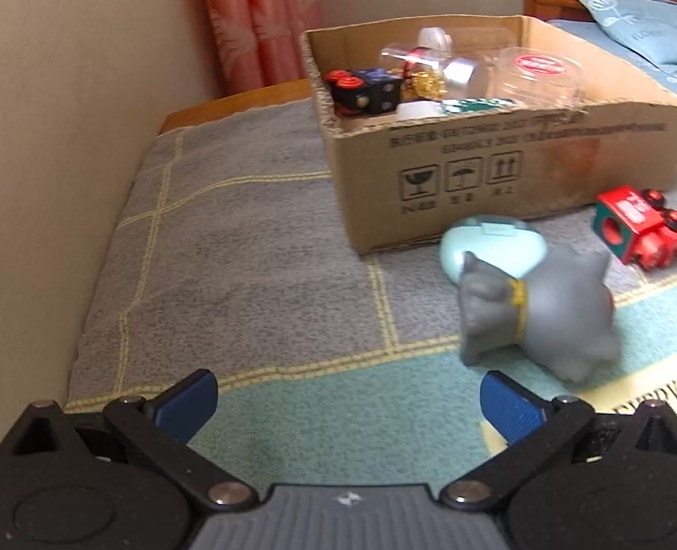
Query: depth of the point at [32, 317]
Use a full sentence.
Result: The camera is separated from the point at [32, 317] by 17.9 centimeters.
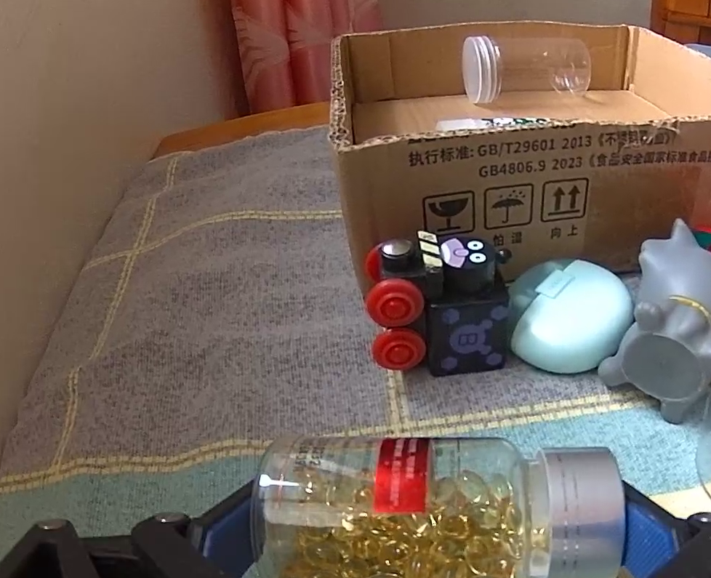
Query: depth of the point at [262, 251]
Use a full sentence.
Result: The camera is separated from the point at [262, 251] by 28.5 centimeters.
